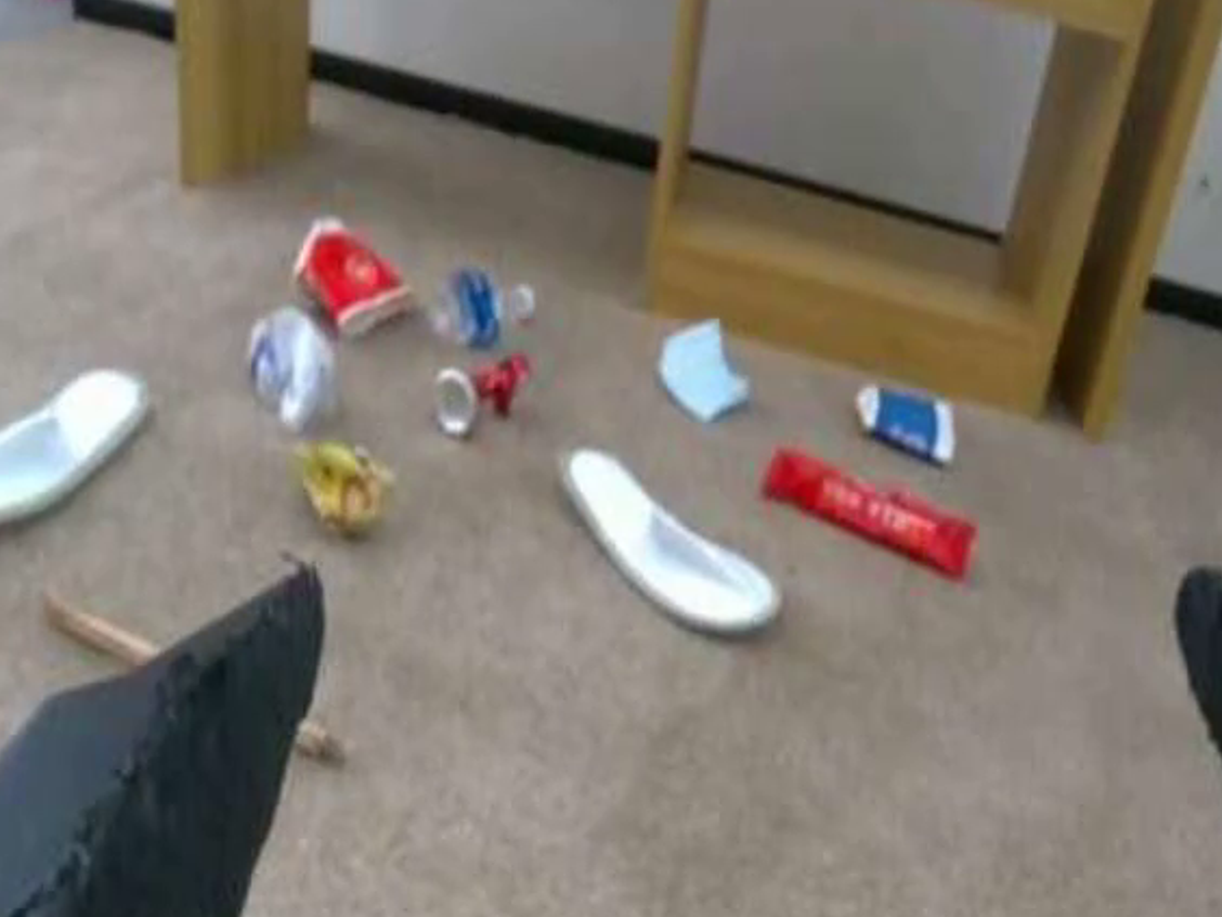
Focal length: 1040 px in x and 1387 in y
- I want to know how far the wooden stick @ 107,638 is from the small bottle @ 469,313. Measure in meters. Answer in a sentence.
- The small bottle @ 469,313 lies at a distance from the wooden stick @ 107,638 of about 0.589 meters.
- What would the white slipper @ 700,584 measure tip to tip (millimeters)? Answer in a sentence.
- Measured end to end, the white slipper @ 700,584 is approximately 242 millimeters.
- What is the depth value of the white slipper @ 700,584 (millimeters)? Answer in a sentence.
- The white slipper @ 700,584 has a depth from the camera of 945 millimeters.
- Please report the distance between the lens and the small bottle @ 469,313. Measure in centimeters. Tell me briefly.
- The small bottle @ 469,313 sits 125.8 centimeters from the camera.
